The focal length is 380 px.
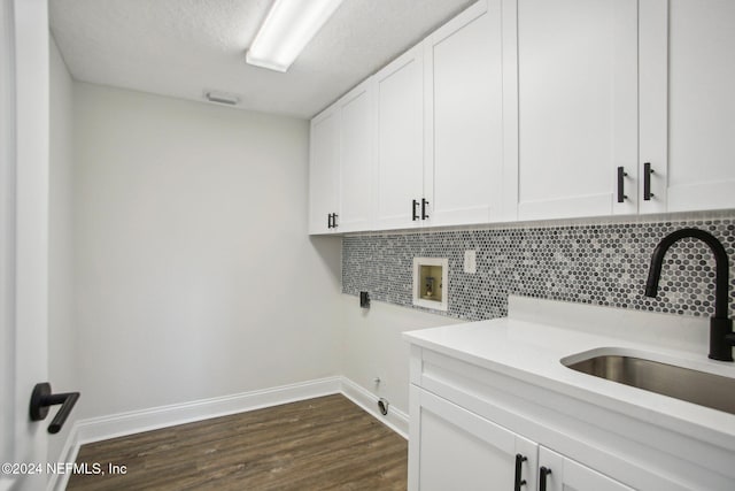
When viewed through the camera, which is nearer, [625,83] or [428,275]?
[625,83]

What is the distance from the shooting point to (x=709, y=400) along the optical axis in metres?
1.08

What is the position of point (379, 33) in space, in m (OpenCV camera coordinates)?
(0.06, -1.13, 2.01)

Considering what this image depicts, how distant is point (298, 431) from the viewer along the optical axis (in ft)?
8.67

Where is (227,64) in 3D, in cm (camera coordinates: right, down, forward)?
(-86, -112, 233)

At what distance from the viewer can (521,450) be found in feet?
3.46

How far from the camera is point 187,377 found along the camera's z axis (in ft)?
9.34

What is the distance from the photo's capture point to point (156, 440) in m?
2.53

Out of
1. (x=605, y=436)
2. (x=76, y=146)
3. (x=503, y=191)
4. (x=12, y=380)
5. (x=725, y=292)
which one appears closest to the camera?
(x=12, y=380)

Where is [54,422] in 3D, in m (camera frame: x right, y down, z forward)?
(-0.61, 0.34, 0.73)

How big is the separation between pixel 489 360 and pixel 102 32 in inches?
97.2

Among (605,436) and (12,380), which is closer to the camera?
(12,380)

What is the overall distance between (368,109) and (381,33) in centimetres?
51

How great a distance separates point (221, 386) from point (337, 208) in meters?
1.67

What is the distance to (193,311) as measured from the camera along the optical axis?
288cm

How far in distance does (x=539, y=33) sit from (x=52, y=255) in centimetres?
256

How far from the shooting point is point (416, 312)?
8.27ft

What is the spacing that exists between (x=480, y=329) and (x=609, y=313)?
0.48m

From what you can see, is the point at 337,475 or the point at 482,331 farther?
the point at 337,475

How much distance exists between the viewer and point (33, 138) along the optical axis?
2.50ft

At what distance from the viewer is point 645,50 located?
1093 mm

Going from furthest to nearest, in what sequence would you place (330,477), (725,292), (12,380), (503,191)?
(330,477)
(503,191)
(725,292)
(12,380)

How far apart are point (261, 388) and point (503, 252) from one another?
2.27 m
